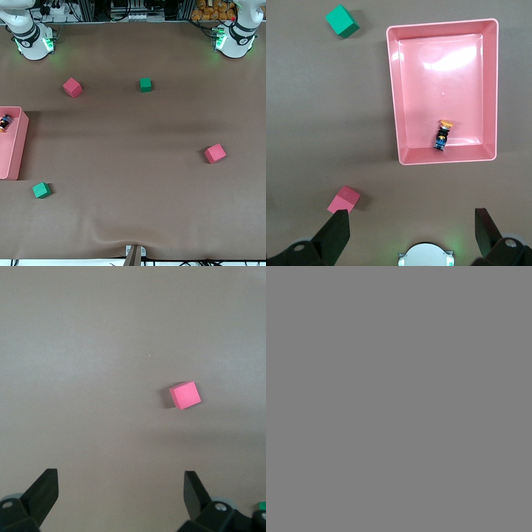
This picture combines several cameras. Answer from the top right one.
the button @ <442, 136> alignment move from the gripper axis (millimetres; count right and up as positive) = (+60, +4)
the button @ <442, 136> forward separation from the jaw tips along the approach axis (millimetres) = 418
